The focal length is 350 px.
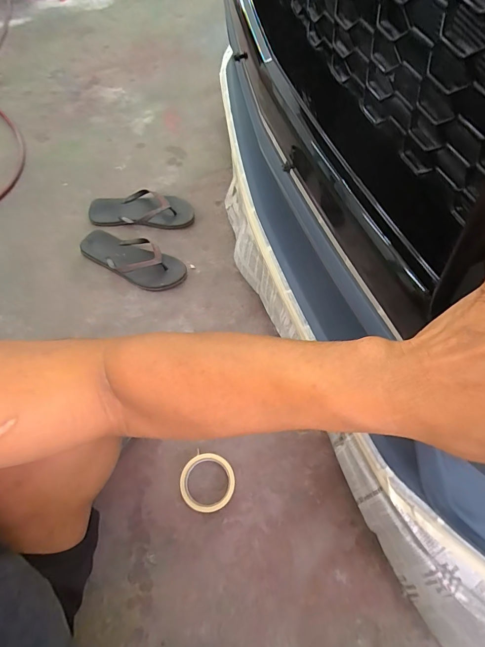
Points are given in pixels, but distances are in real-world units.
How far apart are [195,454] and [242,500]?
0.12 m

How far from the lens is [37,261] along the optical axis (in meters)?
0.85

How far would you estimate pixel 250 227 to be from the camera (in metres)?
0.69

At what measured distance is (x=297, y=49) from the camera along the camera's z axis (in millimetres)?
540

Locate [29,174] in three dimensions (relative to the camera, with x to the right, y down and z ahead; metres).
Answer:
(-0.584, -0.409, 0.973)

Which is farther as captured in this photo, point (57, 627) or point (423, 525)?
point (423, 525)

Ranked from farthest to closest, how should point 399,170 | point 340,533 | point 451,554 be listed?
point 340,533
point 399,170
point 451,554

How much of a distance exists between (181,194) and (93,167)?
293mm

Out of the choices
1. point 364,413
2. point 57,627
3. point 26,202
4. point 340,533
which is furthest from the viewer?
point 26,202

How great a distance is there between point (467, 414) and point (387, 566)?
0.58 m

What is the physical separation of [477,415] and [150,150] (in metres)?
1.08

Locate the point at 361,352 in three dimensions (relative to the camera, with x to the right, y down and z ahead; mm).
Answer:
(73, 18, 217)

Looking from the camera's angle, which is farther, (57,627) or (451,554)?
(451,554)

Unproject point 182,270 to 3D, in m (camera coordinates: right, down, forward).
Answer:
(-0.143, -0.128, 0.852)

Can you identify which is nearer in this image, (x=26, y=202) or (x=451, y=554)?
(x=451, y=554)

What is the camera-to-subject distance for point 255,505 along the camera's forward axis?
0.64m

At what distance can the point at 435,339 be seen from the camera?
200 millimetres

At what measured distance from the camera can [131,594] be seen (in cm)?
57.9

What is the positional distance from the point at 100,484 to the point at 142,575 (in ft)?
1.09

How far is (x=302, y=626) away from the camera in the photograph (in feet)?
1.84

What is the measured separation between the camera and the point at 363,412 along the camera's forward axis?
203 mm

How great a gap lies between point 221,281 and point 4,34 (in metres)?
1.29

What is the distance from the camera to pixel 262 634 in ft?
1.81
